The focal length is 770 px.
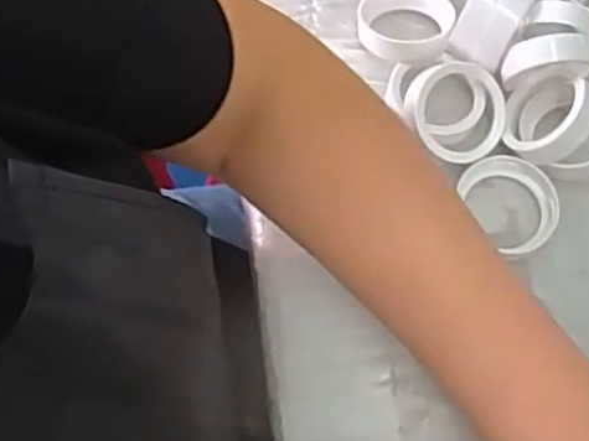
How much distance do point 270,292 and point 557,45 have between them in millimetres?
188

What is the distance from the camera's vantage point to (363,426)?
1.190ft

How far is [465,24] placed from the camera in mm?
389

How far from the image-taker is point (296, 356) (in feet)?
1.238

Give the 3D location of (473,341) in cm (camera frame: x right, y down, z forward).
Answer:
(7.1, 4.7, 29.9)

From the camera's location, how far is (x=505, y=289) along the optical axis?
0.312 metres

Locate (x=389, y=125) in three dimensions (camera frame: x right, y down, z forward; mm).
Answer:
(44, -42, 335)

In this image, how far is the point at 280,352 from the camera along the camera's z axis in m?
0.379

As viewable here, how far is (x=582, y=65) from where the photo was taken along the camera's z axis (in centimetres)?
37.2

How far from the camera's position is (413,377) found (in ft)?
1.206

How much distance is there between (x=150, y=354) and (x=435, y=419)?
0.591ft

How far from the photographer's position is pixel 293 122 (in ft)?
1.034

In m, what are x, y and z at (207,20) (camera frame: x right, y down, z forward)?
(-0.031, -0.076, 0.294)

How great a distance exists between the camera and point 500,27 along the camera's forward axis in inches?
15.12
